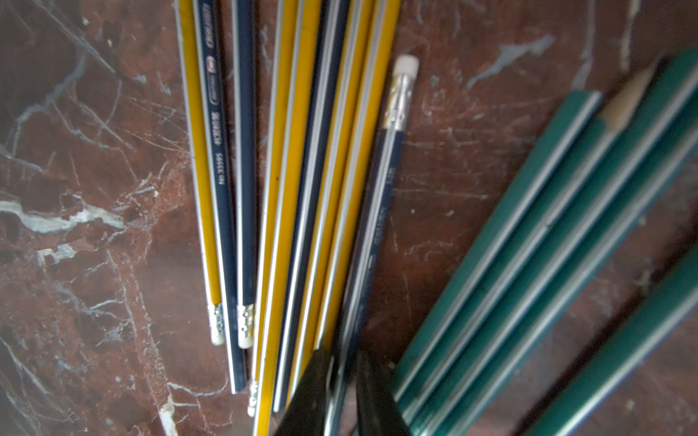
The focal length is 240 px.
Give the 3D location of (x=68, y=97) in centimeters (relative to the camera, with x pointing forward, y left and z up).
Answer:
(11.8, 13.1, 5.4)

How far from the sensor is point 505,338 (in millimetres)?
77

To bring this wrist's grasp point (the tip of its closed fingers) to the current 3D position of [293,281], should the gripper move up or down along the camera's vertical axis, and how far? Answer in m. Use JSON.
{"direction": "up", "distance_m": 0.028}

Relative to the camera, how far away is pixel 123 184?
0.118 m

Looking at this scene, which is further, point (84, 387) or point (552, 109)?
point (84, 387)

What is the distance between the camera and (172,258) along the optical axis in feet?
0.387

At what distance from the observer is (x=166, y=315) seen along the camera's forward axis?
0.126m

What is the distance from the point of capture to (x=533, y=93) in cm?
6.9

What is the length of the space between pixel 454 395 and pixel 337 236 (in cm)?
6.5

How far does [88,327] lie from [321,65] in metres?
0.192

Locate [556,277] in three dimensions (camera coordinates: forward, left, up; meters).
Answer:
(0.071, -0.062, -0.016)

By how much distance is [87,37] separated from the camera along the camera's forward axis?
108mm

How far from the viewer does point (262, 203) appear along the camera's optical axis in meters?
0.099

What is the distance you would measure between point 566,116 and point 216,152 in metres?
0.111

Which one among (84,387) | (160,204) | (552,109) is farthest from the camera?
(84,387)

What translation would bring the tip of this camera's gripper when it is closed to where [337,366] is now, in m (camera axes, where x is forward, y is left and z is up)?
(0.000, 0.002, -0.003)

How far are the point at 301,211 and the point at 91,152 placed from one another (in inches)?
4.54

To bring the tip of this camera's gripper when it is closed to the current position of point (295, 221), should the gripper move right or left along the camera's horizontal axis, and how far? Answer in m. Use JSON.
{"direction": "left", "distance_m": 0.018}

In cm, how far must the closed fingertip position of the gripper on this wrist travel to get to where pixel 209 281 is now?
6.3

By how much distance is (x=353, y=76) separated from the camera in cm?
7.6

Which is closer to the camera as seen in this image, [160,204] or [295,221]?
[295,221]

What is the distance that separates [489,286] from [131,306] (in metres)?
0.171

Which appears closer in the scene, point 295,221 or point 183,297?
point 295,221

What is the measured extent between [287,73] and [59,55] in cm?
12.1

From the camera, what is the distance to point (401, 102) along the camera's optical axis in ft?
0.242

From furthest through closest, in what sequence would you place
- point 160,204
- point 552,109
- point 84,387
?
point 84,387
point 160,204
point 552,109

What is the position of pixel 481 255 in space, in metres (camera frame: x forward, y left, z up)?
(0.075, -0.043, -0.010)
